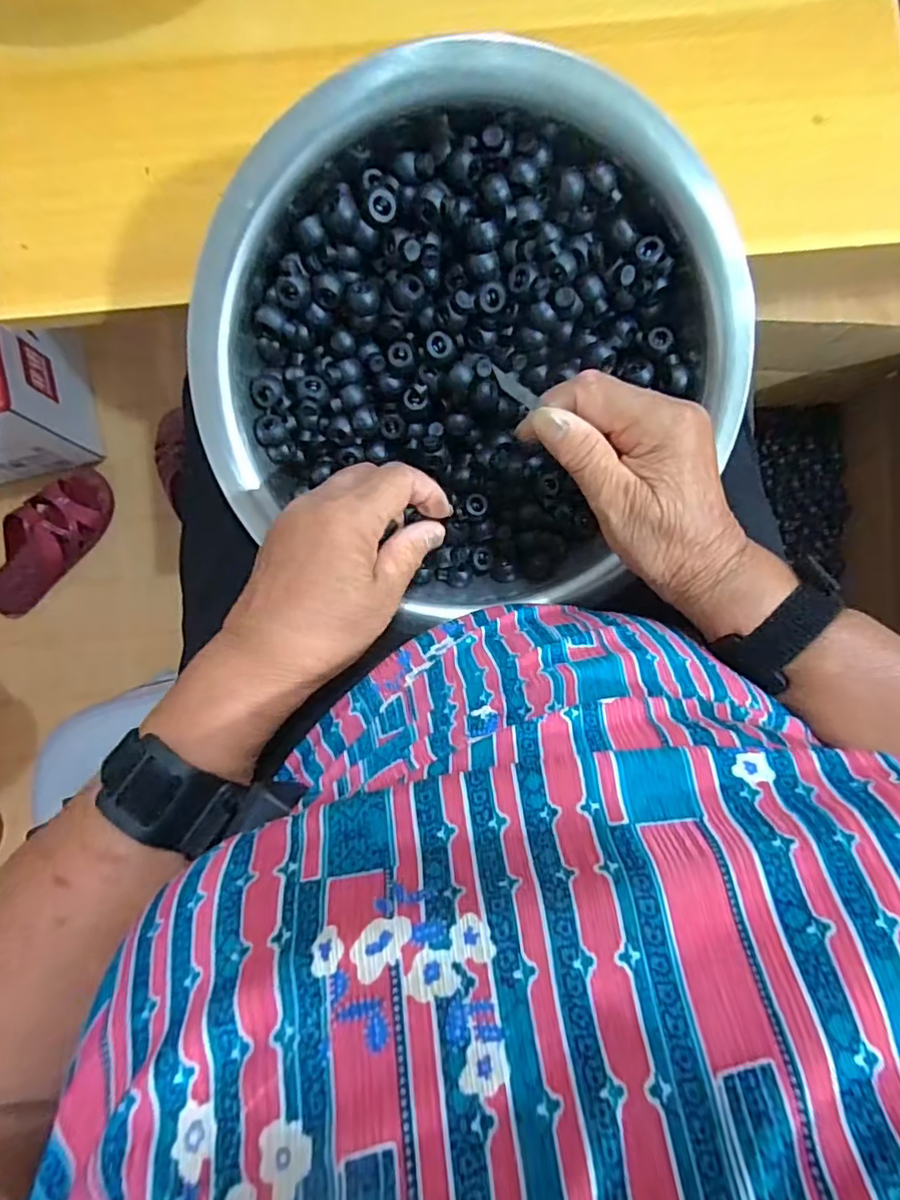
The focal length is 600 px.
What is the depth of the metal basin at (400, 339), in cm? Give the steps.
Edges: (447, 36), (447, 621)
Physical size ~ 34.8 cm
Size in the image = 621 - 36 = 585 px
Depth = focal length * physical size / size in the image = 600 * 34.8 / 585 = 35.7 cm
